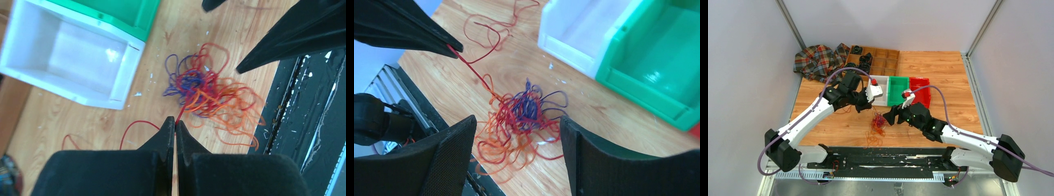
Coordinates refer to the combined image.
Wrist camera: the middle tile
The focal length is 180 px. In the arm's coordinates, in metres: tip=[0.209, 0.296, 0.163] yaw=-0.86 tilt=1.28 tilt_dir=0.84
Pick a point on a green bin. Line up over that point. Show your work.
Green bin: pixel (647, 61)
Going straight down, the gripper lands at: (559, 142)
Offset right in the picture ≈ 0.144 m
Offset up in the picture ≈ 0.110 m
Picture right, in the arm's axes = (cos(yaw), sin(yaw)) = (cos(-0.86), sin(-0.86)) = (0.652, -0.758)
Picture up, in the arm's axes = (-sin(yaw), cos(yaw)) = (0.758, 0.652)
Move = offset right × picture right + offset up × picture up = 0.144 × (0.652, -0.758) + 0.110 × (0.758, 0.652) = (0.177, -0.037) m
Target = tip + move = (0.209, 0.296) + (0.177, -0.037) = (0.386, 0.259) m
Length of the move = √(0.177² + (-0.037)²) = 0.181 m
Lined up before moving (within 0.02 m)? 0.181 ≥ 0.02, so no
